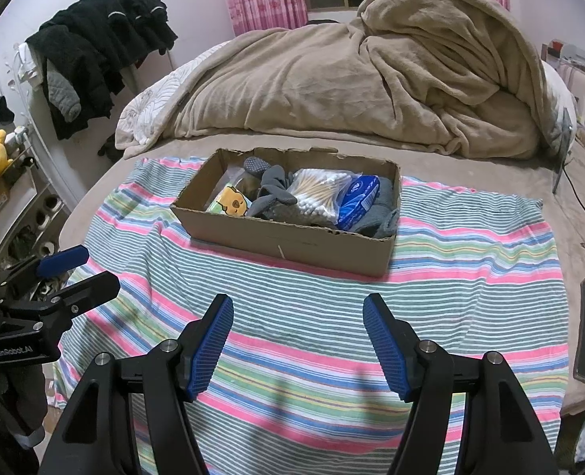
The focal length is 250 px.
Query: How far from the surface at column 301, row 353 is the surface at column 97, row 330 in centimeters? Reply in plain English.
Result: The straight-line distance between the surface at column 97, row 330 and the surface at column 301, row 353 is 24.0cm.
Query: How far is the surface at column 197, row 331 from me, looking through this camera in centimeters? Reply in plain English.
Result: Along the camera's viewing axis, the surface at column 197, row 331 is 8.8cm out.
Query: Distance, the surface at column 482, row 223 to the surface at column 197, row 331 in centimeters? Reply in plain English.
Result: The Euclidean distance from the surface at column 482, row 223 to the surface at column 197, row 331 measures 35.3cm.
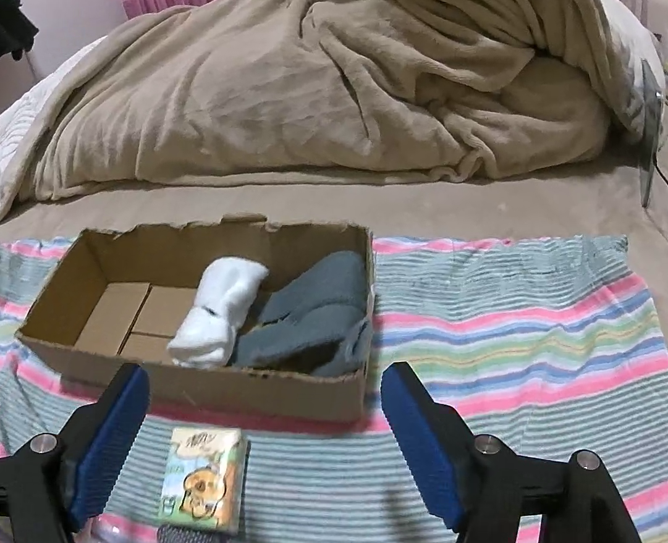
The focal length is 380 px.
Query: How far from the surface at column 208, row 433 is the surface at column 557, row 375 in centimeters? Reply in plain English.
Result: The straight-line distance between the surface at column 557, row 375 and the surface at column 208, row 433 is 24.2cm.
Query: How far is the surface at column 557, row 375 from me, looking through this camera in centimeters? Reply in plain English.
Result: Along the camera's viewing axis, the surface at column 557, row 375 is 23.8cm out.
Query: Distance, the surface at column 186, row 272 to the surface at column 251, row 168 in centimeters? Reply in plain English.
Result: The Euclidean distance from the surface at column 186, row 272 to the surface at column 251, row 168 measures 22.2cm.
